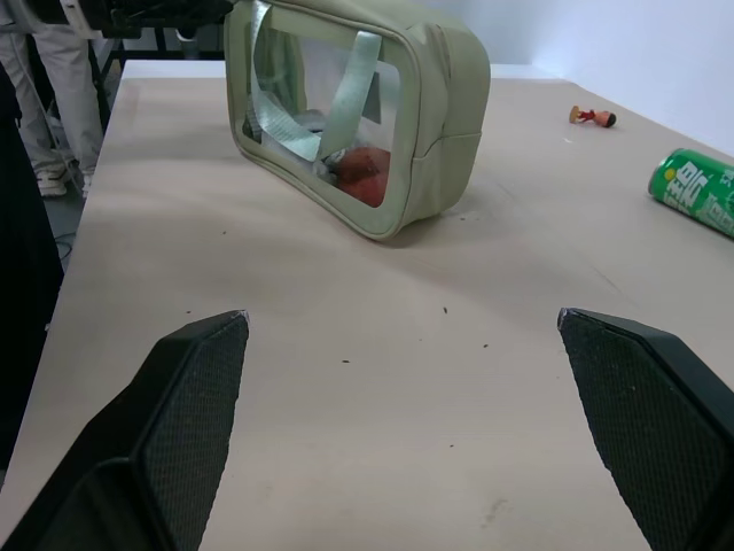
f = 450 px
Point to the pouch, then give the depth in metres. Don't guess: give "not visible" if it isn't shown. Answer: 356,116, 0.320 m
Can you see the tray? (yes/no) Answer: No.
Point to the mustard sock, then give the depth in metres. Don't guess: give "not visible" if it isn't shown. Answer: not visible
does the camera sit more than 0.1 m from pixel 399,493
(yes/no) Answer: Yes.
